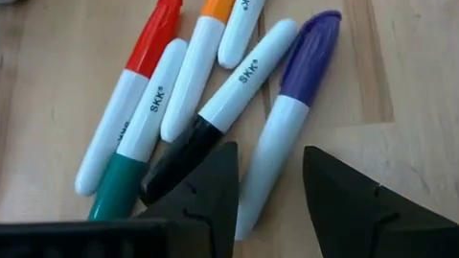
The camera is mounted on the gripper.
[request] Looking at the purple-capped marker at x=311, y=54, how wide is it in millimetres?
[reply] 11 millimetres, roughly.
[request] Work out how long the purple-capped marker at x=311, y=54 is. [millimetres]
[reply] Probably 86 millimetres.
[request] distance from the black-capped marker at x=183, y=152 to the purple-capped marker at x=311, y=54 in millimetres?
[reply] About 57 millimetres apart.
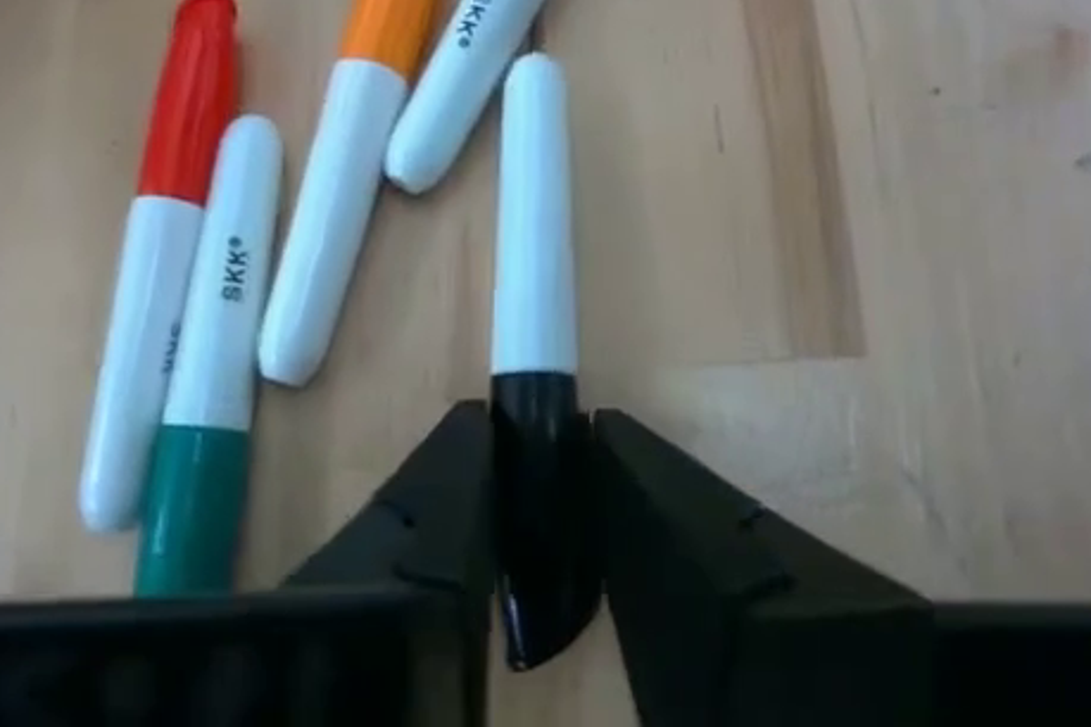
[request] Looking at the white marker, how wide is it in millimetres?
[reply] 11 millimetres, roughly.
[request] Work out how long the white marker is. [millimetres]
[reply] Probably 82 millimetres.
